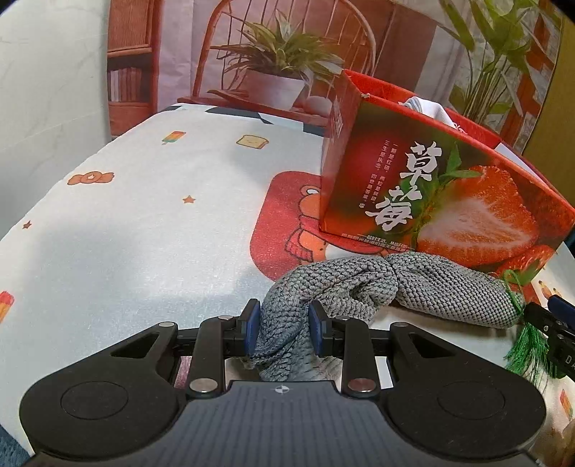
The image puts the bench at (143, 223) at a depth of 21 centimeters.
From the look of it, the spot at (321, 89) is 55 centimeters from the camera.
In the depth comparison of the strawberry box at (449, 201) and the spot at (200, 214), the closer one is the strawberry box at (449, 201).
